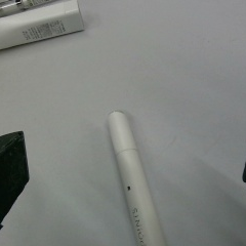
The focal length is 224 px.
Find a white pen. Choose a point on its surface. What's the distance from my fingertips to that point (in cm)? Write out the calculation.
Where the fingertips would meet: at (132, 135), depth ≈ 11.2 cm
White pen: at (133, 184), depth ≈ 11.1 cm
Ahead = object depth − fingertip depth = 11.1 − 11.2 = -0.1 cm
Right of the fingertips ≈ 0.1 cm
Down from the fingertips ≈ 2.4 cm
Total distance = √(ahead² + right² + down²) = √((-0.1)² + 0.1² + 2.4²) = 2.4 cm
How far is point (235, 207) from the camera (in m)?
0.109
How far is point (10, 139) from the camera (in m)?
0.079
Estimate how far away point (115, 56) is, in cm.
17.4
